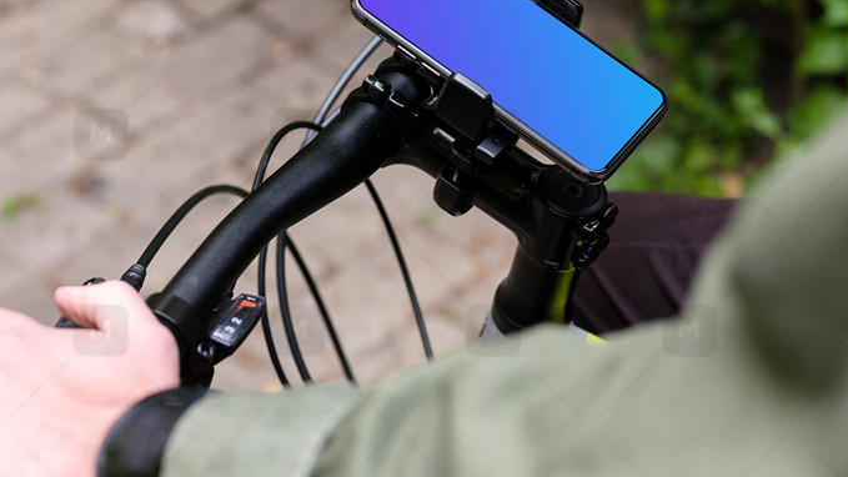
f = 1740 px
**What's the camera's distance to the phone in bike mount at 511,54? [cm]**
around 74.2 cm

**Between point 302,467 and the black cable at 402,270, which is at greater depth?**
the black cable at 402,270

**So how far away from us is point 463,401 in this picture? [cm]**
around 58.4 cm

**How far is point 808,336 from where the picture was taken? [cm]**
around 54.0 cm

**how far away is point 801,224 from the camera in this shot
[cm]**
around 53.6 cm

